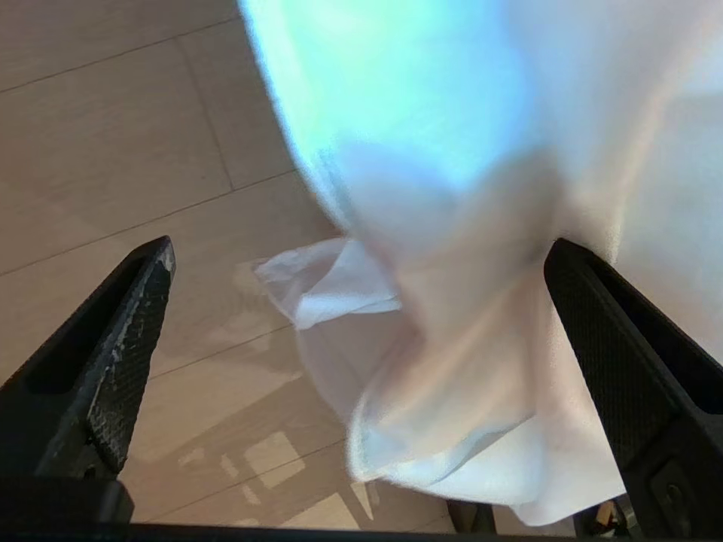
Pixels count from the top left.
Query: depth of pixel (x=123, y=59)
Result: 60 cm.
Query: camera to pixel (x=257, y=229) distance pls
Result: 69 cm.
Query: Find the distance between pixel (x=257, y=229) and pixel (x=123, y=59).
Result: 28 cm.
Query: Is the camera closer to pixel (x=53, y=296) than to pixel (x=312, y=471)?
Result: Yes.
